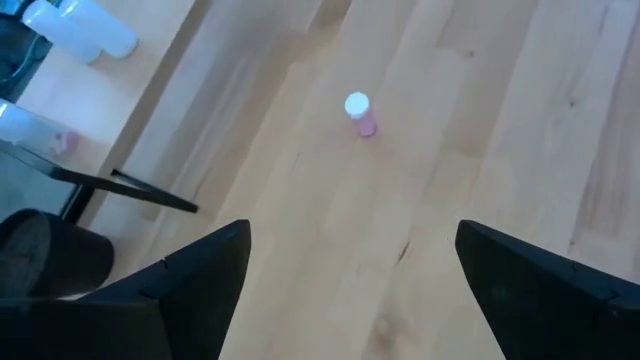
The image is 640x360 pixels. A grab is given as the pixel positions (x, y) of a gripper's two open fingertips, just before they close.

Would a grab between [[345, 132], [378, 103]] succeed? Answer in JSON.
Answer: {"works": true}

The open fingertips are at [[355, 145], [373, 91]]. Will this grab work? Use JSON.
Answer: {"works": true}

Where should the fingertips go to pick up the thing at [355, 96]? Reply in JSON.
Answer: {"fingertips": [[343, 125], [381, 109]]}

